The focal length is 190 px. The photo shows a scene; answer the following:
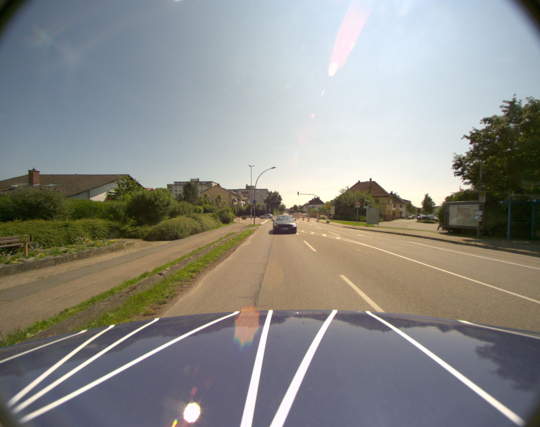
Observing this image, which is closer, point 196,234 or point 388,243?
point 388,243

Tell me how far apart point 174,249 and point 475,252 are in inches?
583

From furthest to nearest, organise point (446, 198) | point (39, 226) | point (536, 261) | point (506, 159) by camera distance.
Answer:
point (446, 198) > point (506, 159) > point (39, 226) > point (536, 261)

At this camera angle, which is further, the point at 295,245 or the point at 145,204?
the point at 145,204

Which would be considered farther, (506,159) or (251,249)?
(506,159)

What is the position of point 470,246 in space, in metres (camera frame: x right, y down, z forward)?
(11.27, 1.75, 10.72)

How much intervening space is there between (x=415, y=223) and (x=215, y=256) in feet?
144

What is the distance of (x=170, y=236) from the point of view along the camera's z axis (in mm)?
12343

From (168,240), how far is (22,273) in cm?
664

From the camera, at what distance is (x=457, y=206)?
14703 mm

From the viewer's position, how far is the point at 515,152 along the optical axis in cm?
1153

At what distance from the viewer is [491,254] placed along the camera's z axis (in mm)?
8708

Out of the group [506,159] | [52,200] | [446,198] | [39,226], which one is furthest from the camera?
[446,198]

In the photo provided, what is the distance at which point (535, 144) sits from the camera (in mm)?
10687

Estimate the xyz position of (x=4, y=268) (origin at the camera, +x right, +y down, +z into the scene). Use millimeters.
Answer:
(-8039, 1597, 5722)

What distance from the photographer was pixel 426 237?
13.7 metres

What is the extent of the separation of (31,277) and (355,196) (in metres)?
50.7

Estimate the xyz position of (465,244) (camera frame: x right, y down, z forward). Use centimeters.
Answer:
(1146, 167, 1118)

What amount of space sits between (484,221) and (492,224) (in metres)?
0.42

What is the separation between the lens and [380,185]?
56904mm

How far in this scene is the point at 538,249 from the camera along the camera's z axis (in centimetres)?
926

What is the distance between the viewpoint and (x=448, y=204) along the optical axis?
50.0 feet

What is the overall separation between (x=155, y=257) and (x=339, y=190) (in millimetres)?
50411
